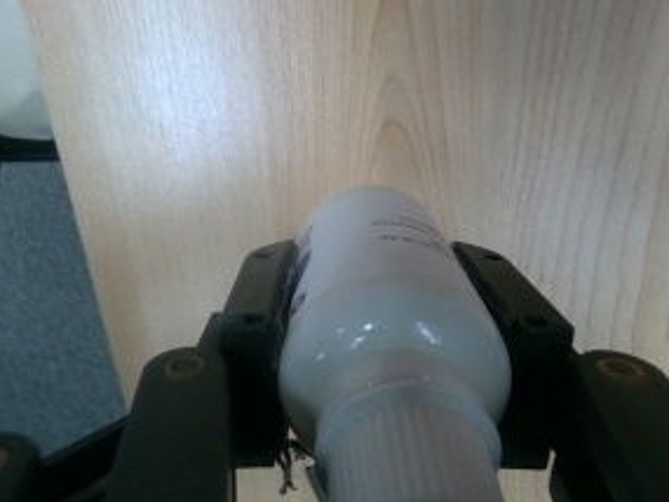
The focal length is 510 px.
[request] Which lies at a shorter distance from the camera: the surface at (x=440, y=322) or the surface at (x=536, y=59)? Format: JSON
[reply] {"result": "surface at (x=440, y=322)"}
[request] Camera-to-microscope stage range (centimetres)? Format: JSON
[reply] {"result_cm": null}
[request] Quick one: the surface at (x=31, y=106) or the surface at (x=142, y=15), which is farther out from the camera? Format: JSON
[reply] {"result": "surface at (x=31, y=106)"}
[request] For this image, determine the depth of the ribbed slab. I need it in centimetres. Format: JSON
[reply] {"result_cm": null}
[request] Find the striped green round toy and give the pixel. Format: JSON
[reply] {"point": null}
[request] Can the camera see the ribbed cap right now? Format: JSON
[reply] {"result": true}
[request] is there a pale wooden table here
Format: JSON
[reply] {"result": true}
